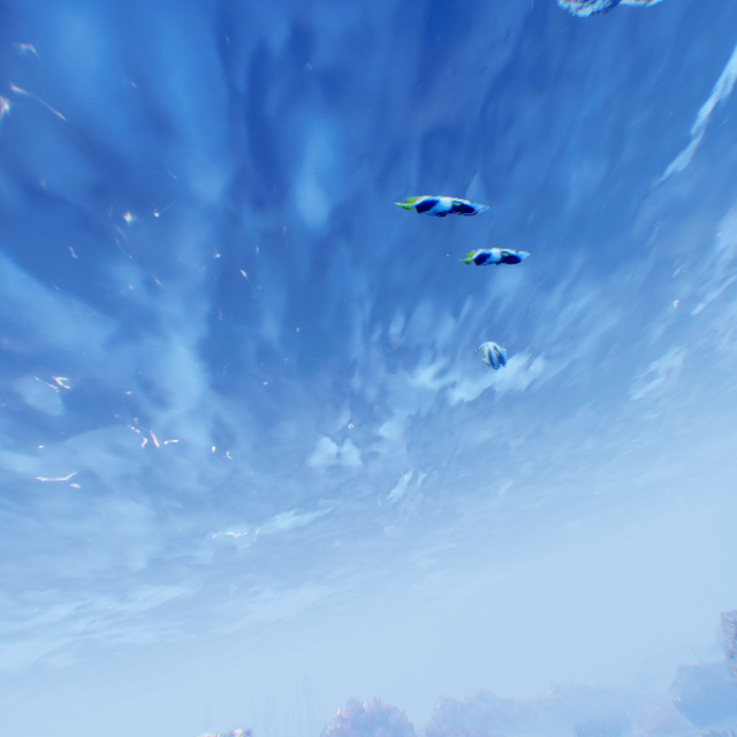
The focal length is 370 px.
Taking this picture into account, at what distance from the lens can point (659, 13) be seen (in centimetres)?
741

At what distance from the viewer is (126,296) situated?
8.80 m

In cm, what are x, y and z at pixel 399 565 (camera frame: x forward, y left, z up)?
(3528, -292, -1891)

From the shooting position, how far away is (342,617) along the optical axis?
47562 millimetres

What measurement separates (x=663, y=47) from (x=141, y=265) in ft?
40.6

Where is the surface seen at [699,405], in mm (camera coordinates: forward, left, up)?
(24703, -22194, -2509)

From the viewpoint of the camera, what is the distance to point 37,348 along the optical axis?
9188mm

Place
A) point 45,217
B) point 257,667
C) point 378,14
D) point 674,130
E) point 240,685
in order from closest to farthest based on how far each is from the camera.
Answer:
1. point 378,14
2. point 45,217
3. point 674,130
4. point 257,667
5. point 240,685

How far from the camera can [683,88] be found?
866 cm

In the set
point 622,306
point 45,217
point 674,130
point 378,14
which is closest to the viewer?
point 378,14

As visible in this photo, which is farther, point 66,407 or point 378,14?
point 66,407

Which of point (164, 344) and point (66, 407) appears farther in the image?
point (66, 407)

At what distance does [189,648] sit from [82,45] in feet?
159

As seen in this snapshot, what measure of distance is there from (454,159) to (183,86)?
558 centimetres

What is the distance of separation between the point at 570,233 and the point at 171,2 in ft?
34.8

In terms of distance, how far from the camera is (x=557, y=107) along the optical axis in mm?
8234

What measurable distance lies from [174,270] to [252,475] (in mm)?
10339

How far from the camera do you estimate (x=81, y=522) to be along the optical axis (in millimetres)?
15406

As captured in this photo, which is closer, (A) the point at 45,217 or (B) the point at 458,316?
(A) the point at 45,217

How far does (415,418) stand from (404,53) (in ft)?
41.2

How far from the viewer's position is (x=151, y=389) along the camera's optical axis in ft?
36.6

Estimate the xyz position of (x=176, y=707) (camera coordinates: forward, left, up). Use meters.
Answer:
(71.56, 37.23, -65.86)

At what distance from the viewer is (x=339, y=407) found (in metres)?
14.2
